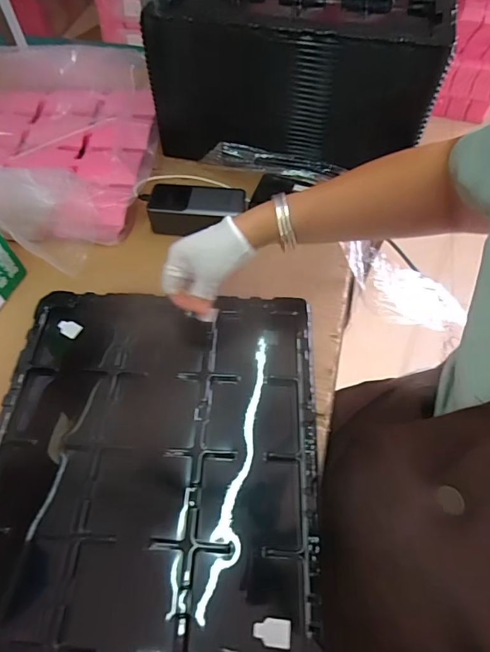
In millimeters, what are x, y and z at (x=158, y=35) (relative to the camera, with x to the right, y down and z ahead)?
(-111, -368, 510)

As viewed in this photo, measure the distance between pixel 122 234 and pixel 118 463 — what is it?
0.301 meters

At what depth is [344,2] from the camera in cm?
53.3

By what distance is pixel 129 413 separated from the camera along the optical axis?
46.7 centimetres

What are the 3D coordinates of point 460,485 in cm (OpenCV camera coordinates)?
(12.4, 9.1, 26.9)

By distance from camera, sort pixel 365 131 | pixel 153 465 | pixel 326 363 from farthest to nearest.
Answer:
pixel 365 131 > pixel 326 363 > pixel 153 465

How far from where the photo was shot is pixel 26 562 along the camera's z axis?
403 mm

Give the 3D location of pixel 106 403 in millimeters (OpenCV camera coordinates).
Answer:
(-152, 82, 470)

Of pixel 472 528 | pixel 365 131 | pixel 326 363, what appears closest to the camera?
pixel 472 528

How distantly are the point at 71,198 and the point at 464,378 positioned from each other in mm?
477

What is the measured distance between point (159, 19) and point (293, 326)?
408mm

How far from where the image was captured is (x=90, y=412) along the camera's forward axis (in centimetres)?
46.2

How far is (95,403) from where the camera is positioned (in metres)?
0.469

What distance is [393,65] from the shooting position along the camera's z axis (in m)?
0.481

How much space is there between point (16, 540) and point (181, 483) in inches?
6.30

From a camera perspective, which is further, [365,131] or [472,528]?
[365,131]

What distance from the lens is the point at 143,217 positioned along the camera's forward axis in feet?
1.958

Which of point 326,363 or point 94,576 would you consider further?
point 326,363

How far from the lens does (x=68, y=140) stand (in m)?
0.637

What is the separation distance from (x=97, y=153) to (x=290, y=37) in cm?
32.5

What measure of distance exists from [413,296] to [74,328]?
0.457m

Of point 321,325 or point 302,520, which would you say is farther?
point 321,325

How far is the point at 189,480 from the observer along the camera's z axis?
438 millimetres
